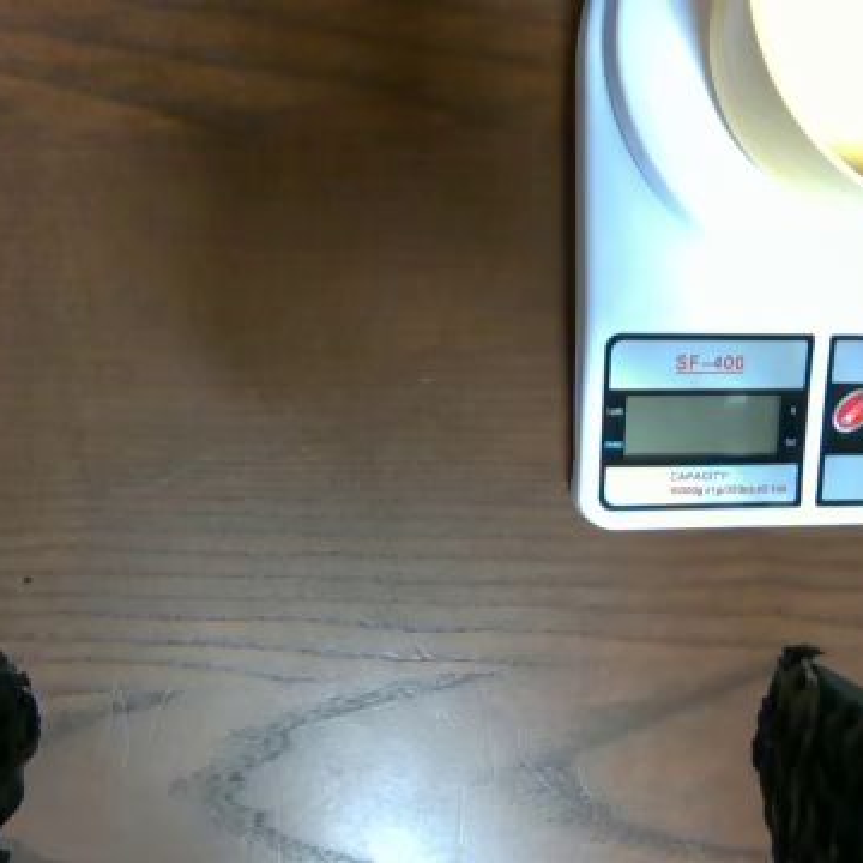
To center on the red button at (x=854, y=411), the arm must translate right.
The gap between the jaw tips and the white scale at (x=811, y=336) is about 8.1in.
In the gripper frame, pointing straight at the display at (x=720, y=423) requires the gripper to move down.
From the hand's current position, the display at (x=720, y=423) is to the right.
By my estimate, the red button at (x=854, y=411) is 9.8in from the camera.
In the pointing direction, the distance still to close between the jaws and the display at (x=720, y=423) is 5.9in.
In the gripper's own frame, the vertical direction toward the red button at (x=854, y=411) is down.
